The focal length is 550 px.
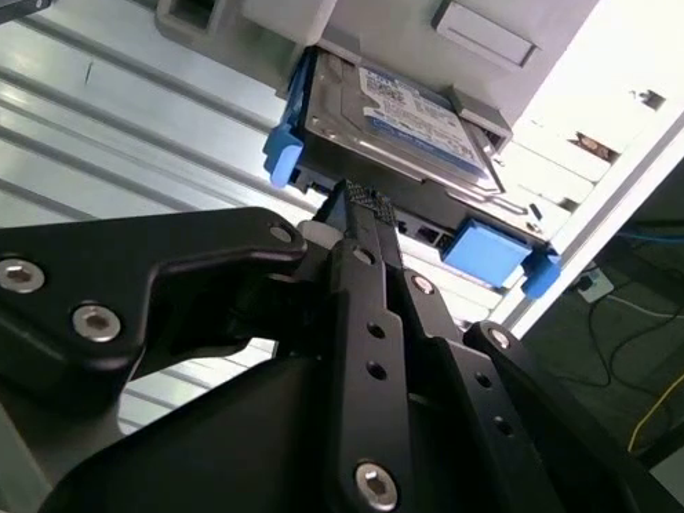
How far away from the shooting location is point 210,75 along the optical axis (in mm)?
325

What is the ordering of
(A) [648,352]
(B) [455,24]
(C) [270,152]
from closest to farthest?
1. (C) [270,152]
2. (B) [455,24]
3. (A) [648,352]

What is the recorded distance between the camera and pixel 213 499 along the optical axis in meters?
0.061

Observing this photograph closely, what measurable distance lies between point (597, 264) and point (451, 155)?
125.6 centimetres

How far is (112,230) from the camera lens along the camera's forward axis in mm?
87

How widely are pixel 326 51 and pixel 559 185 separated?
18.6 centimetres

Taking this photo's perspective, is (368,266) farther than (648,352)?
No

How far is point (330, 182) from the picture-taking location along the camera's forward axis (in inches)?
7.64

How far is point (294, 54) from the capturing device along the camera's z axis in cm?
27.5

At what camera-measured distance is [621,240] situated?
1.302 m

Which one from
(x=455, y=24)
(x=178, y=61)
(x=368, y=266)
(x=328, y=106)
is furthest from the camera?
(x=178, y=61)

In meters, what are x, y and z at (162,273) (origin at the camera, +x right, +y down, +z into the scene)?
(-0.028, 0.003, 0.086)

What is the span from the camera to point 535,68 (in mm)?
314

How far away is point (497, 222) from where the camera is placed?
204mm

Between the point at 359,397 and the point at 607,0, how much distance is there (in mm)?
315

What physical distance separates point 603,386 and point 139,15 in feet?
5.386

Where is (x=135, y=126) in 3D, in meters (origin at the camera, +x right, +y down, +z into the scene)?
(-0.132, -0.083, 0.344)

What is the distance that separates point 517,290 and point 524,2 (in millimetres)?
205

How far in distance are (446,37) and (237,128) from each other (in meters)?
0.137

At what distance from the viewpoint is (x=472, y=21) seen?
0.293m

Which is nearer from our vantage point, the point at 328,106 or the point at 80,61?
the point at 328,106

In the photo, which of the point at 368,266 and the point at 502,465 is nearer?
the point at 502,465

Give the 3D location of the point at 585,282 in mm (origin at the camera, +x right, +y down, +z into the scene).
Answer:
(602, 63, 1374)
